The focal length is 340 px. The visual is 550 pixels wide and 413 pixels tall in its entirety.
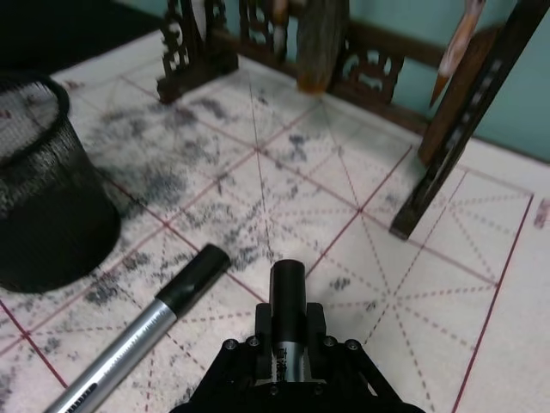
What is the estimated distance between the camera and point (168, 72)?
0.318 metres

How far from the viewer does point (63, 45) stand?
40.3 cm

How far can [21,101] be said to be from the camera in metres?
0.201

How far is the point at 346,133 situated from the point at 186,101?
16.2 cm

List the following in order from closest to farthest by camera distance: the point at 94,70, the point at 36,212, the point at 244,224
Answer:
the point at 36,212, the point at 244,224, the point at 94,70

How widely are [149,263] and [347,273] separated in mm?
128

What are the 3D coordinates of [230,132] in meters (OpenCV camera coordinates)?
(-0.041, -0.068, 0.305)

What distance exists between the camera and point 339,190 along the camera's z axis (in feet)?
0.862

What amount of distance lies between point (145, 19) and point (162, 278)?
396mm

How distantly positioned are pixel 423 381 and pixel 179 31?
33.7 cm

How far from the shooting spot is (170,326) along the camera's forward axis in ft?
0.634

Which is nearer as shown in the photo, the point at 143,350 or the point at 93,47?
the point at 143,350

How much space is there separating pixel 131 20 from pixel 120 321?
418mm

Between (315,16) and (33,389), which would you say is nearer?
(33,389)

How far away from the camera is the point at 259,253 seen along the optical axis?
225mm

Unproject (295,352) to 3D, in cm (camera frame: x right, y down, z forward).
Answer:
(0.8, 6.4, 14.7)

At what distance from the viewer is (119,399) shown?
168 mm

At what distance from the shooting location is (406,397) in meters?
0.172

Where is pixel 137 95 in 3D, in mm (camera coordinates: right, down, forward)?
(-140, -114, 339)

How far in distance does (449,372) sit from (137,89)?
357 mm

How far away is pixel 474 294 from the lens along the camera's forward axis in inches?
8.23

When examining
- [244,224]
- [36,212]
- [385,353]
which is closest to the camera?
[36,212]

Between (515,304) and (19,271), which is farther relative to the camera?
(515,304)
